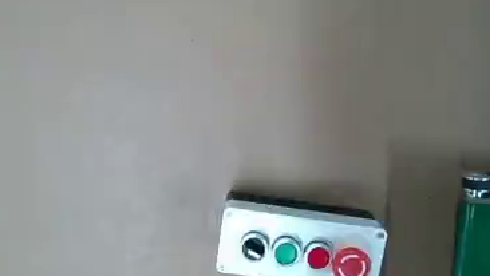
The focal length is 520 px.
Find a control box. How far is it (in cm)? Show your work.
Location: (276, 239)
Endpoints: (221, 231), (383, 254)
Size in pixels = sqrt((383 - 221)^2 + (254 - 231)^2) = 164 px
Real size ≈ 16.9 cm
Distance = focal length * real size / size in pixels = 520 * 16.9 / 164 = 53.6 cm
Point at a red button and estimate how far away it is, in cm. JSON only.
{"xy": [351, 268], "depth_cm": 51.9}
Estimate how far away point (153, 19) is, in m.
0.553
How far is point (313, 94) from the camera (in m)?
0.571
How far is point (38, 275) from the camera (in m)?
0.607
